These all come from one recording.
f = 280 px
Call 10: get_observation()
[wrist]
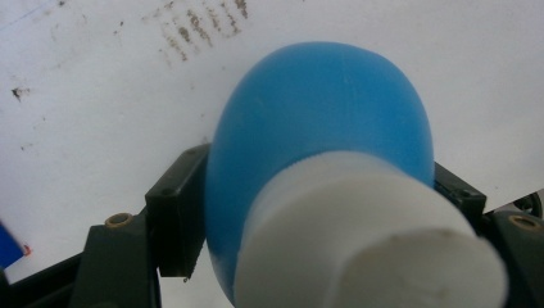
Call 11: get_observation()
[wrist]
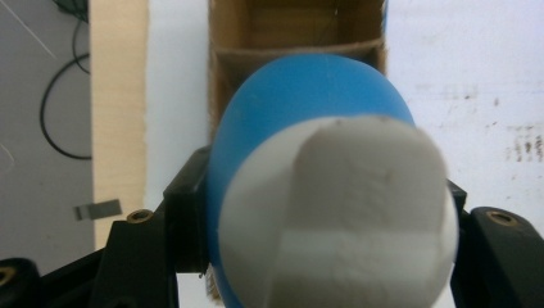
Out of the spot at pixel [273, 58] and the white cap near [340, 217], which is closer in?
The white cap near [340, 217] is closer to the camera.
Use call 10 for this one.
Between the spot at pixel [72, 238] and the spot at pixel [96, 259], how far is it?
roughly 0.215 meters
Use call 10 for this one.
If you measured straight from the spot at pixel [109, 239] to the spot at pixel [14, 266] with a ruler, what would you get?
It comes to 0.256 meters.
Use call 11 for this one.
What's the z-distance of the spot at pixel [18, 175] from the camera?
1.063 meters, roughly.
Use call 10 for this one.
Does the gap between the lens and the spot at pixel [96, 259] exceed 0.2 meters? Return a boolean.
False
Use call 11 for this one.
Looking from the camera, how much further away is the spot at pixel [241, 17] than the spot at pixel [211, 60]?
Just about 0.096 meters.
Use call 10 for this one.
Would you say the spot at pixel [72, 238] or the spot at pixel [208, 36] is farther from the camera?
the spot at pixel [72, 238]
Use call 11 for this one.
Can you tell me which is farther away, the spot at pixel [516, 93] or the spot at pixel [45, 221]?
I think the spot at pixel [45, 221].
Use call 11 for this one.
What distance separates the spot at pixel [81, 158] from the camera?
It's about 1.045 meters away.
